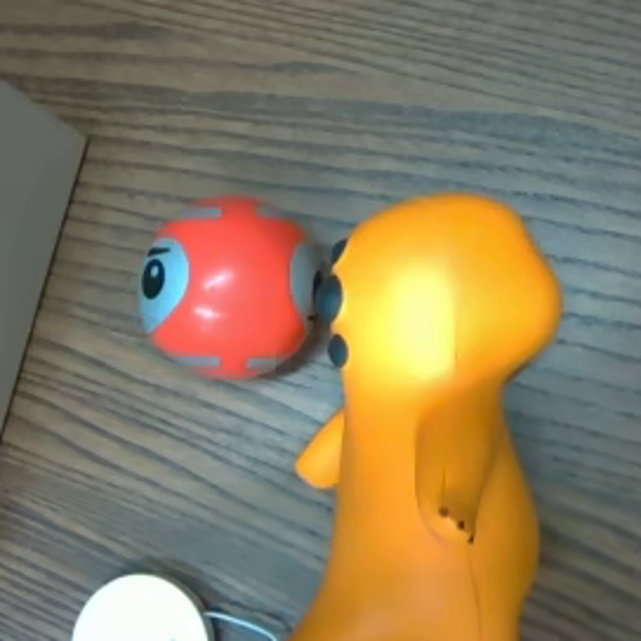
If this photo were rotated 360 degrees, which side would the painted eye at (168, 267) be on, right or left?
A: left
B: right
A: left
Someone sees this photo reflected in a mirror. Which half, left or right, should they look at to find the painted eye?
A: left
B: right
B: right
